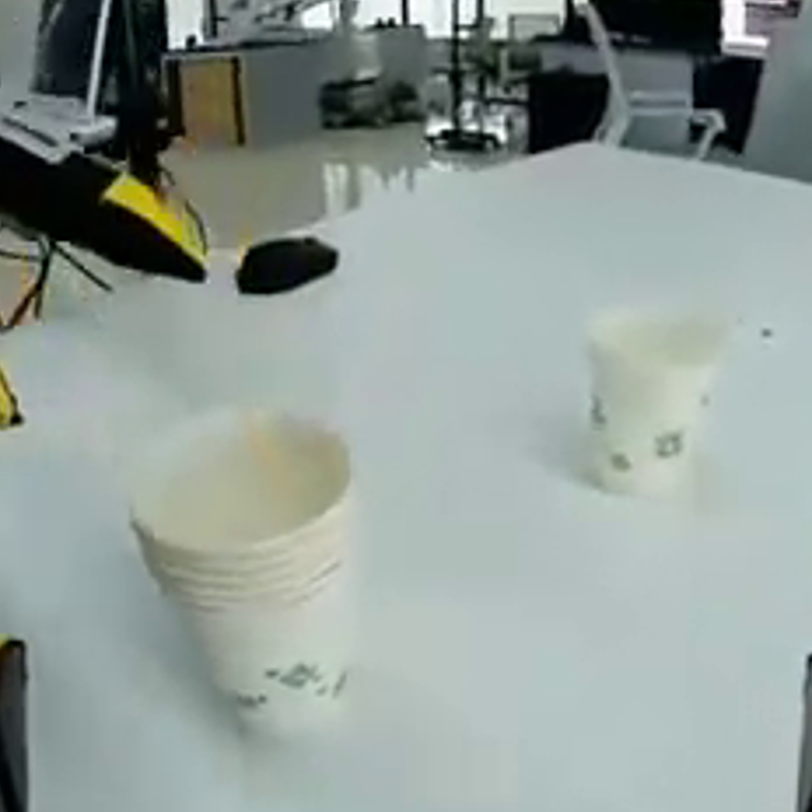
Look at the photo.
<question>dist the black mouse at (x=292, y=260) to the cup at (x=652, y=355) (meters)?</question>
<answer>Best guess: 0.393 m.</answer>
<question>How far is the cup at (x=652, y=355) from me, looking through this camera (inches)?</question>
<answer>That's 13.7 in.</answer>
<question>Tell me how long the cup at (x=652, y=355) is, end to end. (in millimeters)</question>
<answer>Somewhere around 95 mm.</answer>
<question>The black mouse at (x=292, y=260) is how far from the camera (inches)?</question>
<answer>Roughly 26.2 in from the viewpoint.</answer>
